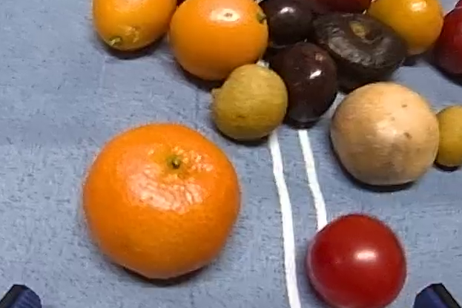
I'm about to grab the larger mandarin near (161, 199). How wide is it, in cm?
around 4.3 centimeters
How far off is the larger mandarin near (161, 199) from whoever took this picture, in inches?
around 4.6 inches
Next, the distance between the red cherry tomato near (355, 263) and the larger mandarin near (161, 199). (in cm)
around 5.9 centimeters
